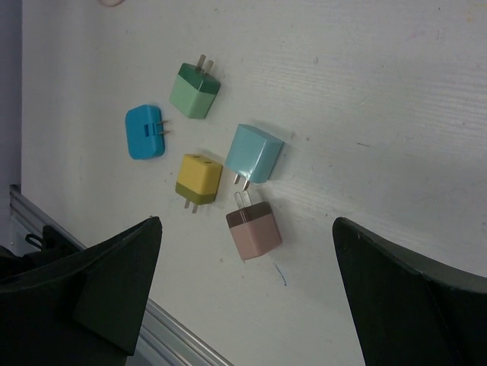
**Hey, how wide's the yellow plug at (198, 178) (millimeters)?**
45 mm

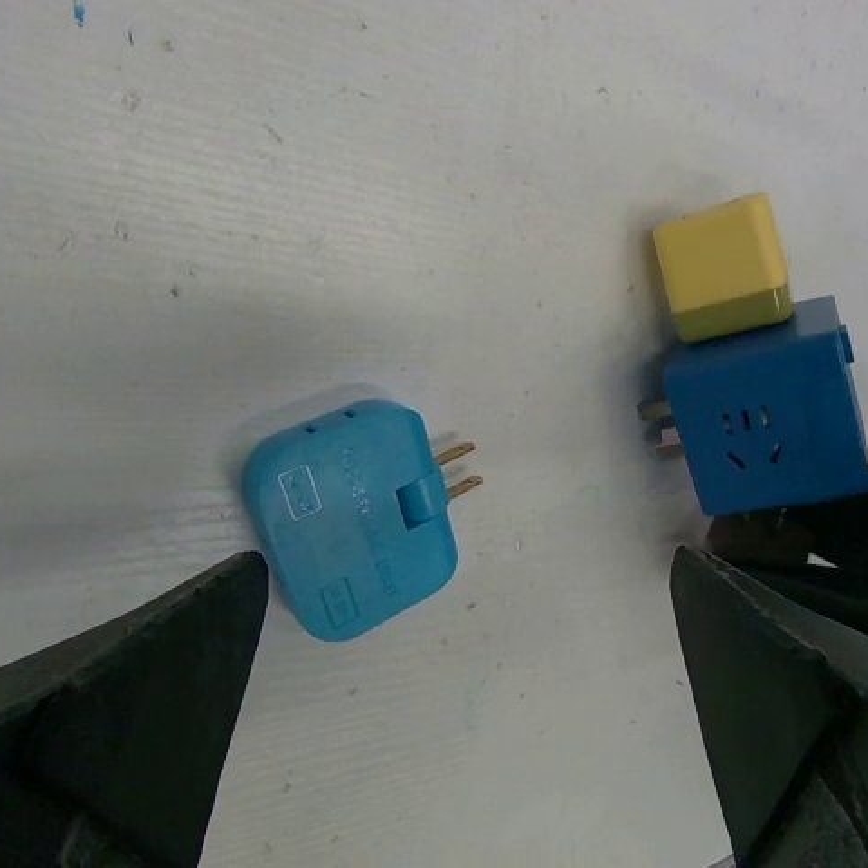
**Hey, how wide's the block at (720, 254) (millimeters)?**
41 mm

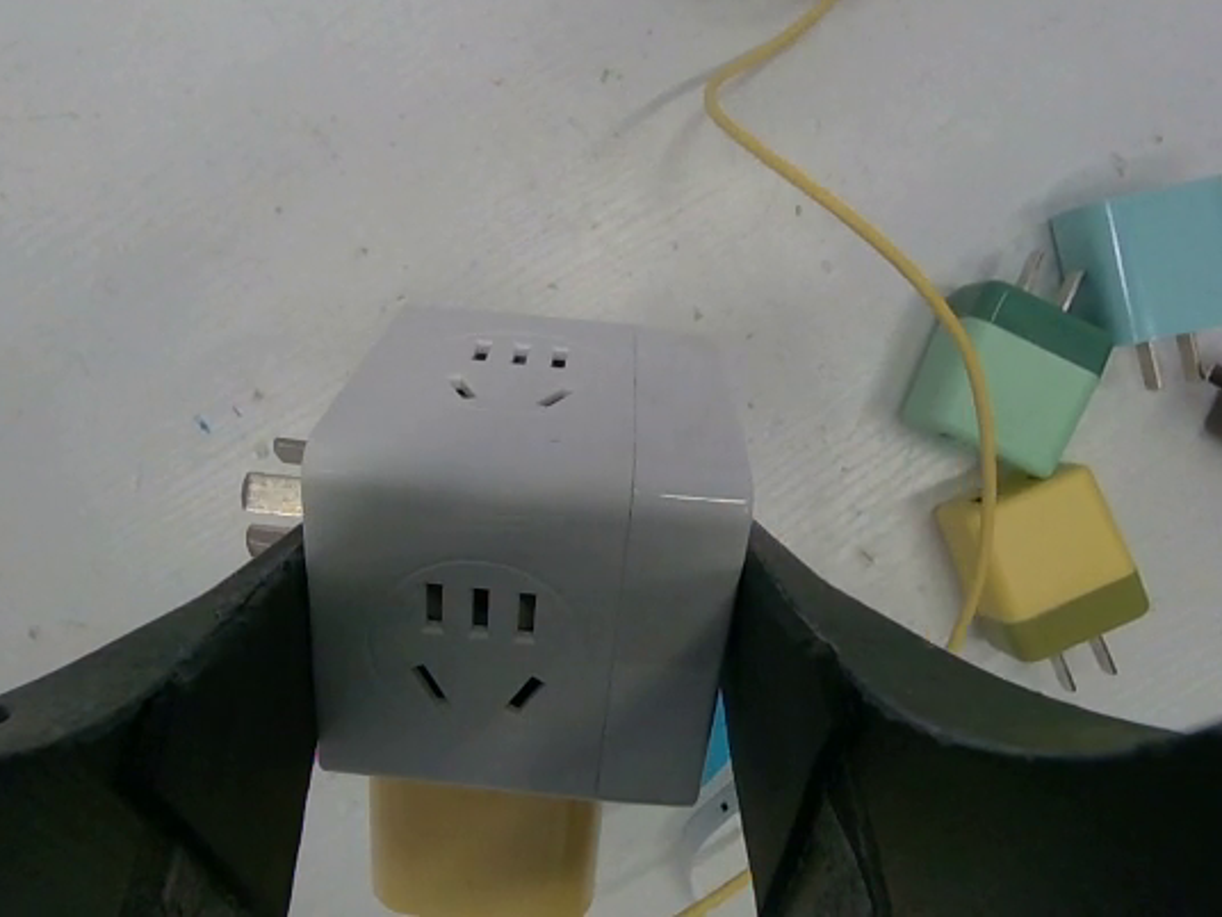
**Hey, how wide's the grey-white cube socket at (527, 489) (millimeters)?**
57 mm

